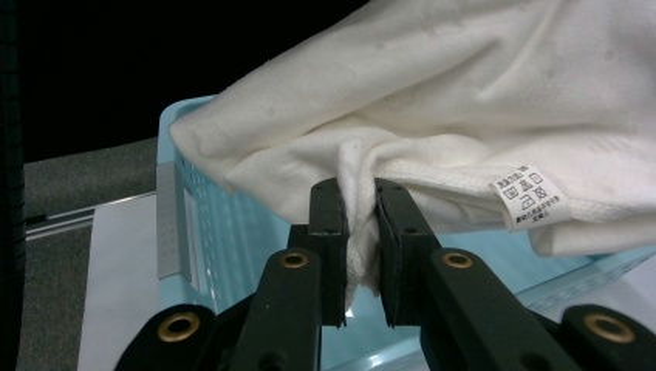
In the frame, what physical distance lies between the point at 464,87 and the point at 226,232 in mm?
208

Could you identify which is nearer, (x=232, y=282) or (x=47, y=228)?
(x=232, y=282)

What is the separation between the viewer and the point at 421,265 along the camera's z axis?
7.3cm

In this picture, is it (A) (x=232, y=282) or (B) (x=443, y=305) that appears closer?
(B) (x=443, y=305)

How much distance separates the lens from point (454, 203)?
0.361 feet

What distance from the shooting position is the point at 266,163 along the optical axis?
11.9 centimetres

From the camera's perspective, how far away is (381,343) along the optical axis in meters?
0.205

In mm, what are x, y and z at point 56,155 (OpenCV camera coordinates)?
(-920, -101, 1133)

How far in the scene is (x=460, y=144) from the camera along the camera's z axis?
4.56 inches

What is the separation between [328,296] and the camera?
7.8 cm

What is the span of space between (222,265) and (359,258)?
18.0 cm

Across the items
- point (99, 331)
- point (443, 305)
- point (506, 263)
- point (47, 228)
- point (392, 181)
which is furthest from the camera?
point (47, 228)

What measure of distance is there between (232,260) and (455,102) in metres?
0.193

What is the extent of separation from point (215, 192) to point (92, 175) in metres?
1.170

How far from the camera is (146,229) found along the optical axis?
268 mm

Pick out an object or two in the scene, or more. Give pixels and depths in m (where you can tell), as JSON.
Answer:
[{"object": "small care label", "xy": [531, 198]}, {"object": "cloth", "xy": [464, 116]}, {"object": "basket", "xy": [225, 224], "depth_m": 0.269}]

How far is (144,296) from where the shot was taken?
0.757 feet

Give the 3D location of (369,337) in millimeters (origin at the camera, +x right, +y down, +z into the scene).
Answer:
(26, 94, 206)
